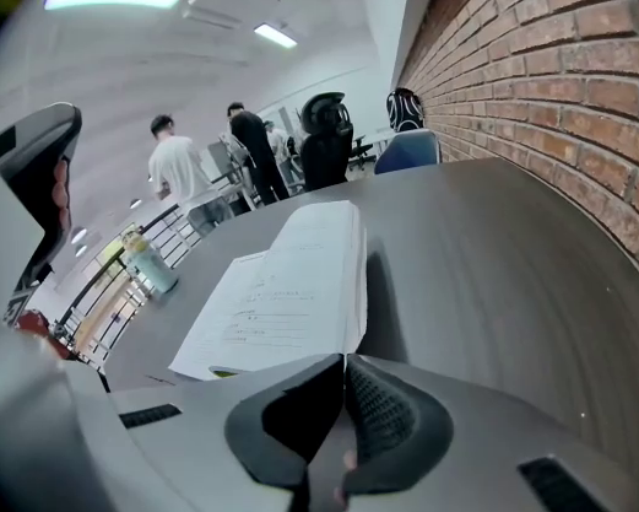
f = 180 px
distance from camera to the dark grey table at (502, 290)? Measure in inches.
About 5.6 inches

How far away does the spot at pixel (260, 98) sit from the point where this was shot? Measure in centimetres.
About 415.0 centimetres

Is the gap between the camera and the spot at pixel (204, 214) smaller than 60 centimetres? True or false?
False

